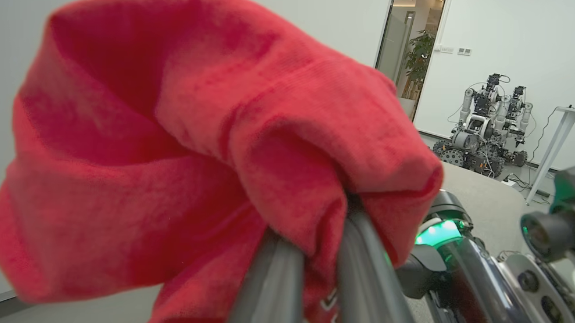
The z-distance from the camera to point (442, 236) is 0.16 metres.
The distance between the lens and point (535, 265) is 0.12 metres.
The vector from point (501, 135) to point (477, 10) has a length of 1.80 metres.
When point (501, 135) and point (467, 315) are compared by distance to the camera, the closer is point (467, 315).
